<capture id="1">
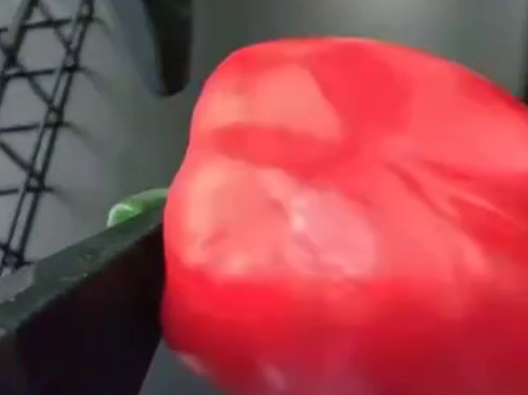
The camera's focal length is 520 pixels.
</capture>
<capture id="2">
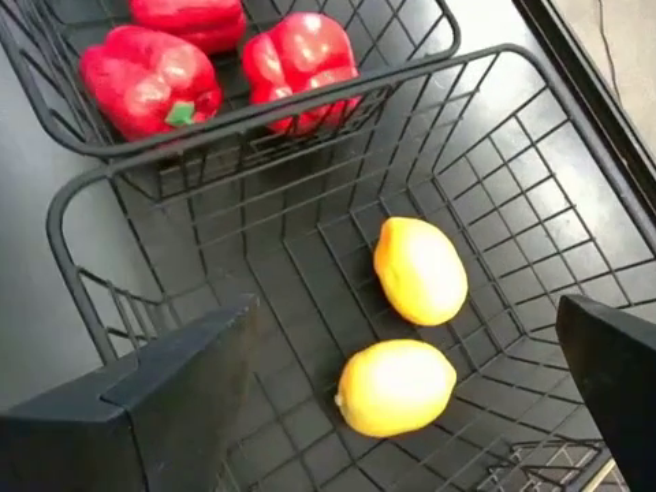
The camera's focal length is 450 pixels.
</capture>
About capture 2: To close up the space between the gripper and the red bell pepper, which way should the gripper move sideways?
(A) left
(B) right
A
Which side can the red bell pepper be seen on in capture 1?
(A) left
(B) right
B
